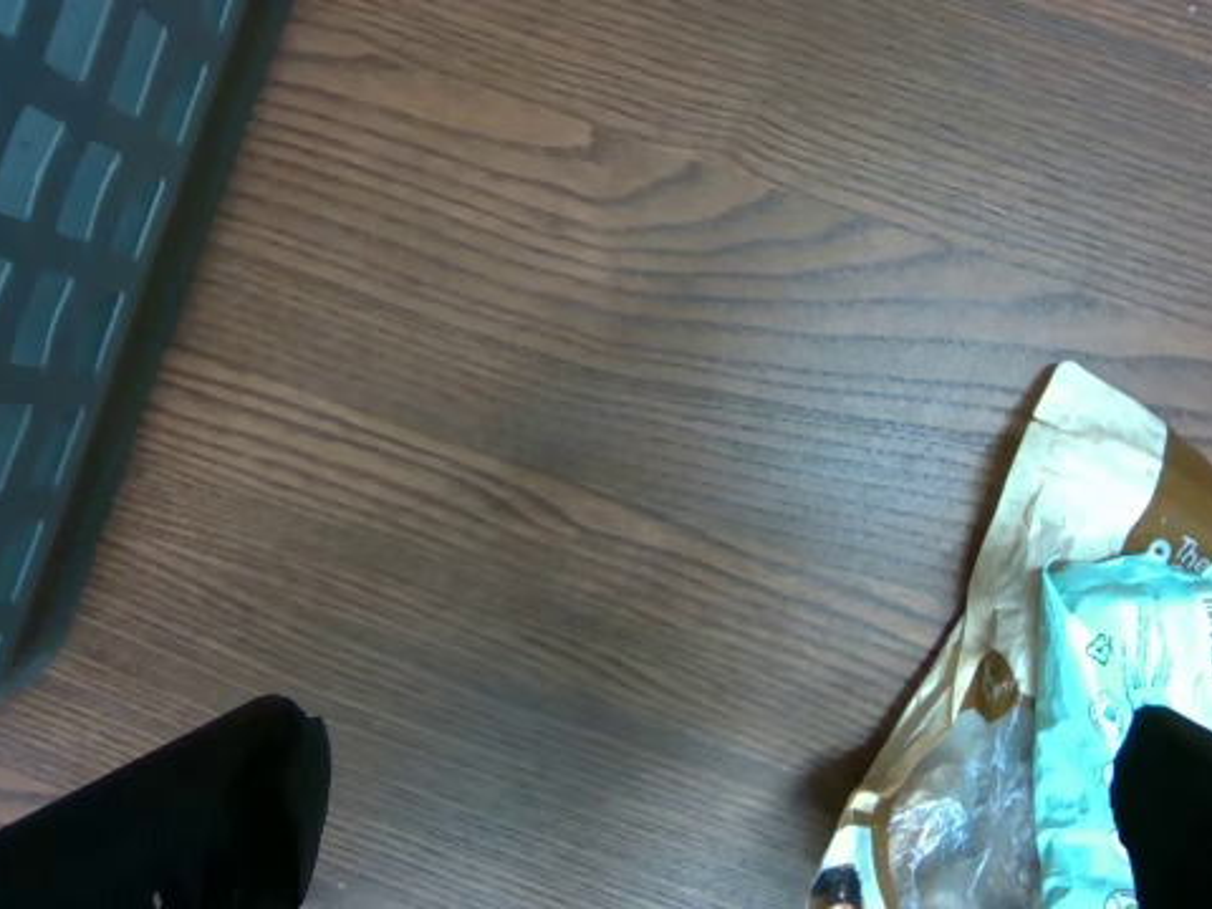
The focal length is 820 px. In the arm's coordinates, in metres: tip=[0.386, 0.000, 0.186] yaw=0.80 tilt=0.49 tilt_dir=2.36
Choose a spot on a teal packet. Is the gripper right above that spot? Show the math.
Teal packet: pixel (1152, 635)
Going straight down, the gripper lands at: (699, 571)
Gap right in the picture ≈ 0.131 m
Gap up in the picture ≈ -0.012 m
Picture right, in the arm's axes = (cos(yaw), sin(yaw)) = (cos(0.80), sin(0.80)) = (0.697, 0.717)
Picture up, in the arm's axes = (-sin(yaw), cos(yaw)) = (-0.717, 0.697)
Move = gap right · picture right + gap up · picture up = 0.131 · (0.697, 0.717) + (-0.012) · (-0.717, 0.697) = (0.100, 0.086) m
Target = tip + move = (0.386, 0.000) + (0.100, 0.086) = (0.486, 0.086) m
Distance to move = √(0.100² + 0.086²) = 0.132 m
Lined up (within 0.02 m)? 0.132 ≥ 0.02, so no
